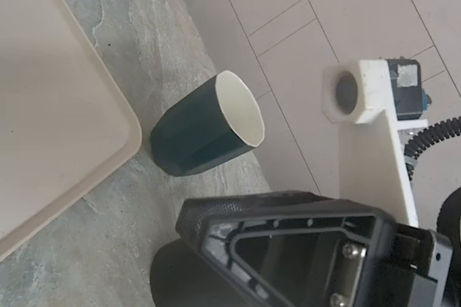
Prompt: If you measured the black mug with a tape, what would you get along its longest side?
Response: 0.127 m.

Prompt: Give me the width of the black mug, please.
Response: 0.075 m.

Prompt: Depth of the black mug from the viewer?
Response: 0.416 m.

